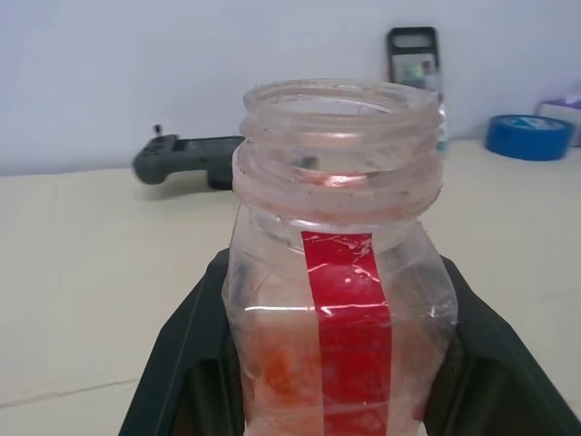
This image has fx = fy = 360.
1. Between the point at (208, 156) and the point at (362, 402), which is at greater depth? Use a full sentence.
Between the point at (208, 156) and the point at (362, 402), the greater distance from the camera belongs to the point at (208, 156).
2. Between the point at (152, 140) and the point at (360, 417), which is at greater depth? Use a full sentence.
Between the point at (152, 140) and the point at (360, 417), the greater distance from the camera belongs to the point at (152, 140).
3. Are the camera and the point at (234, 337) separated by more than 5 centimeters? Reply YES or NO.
YES
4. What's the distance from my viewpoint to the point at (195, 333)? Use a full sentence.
The distance from the camera to the point at (195, 333) is 6.2 centimeters.
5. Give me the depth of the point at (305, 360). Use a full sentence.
The point at (305, 360) lies at roughly 6.1 centimeters from the camera.
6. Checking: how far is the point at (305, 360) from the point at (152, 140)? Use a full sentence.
The point at (305, 360) and the point at (152, 140) are 43.8 centimeters apart.
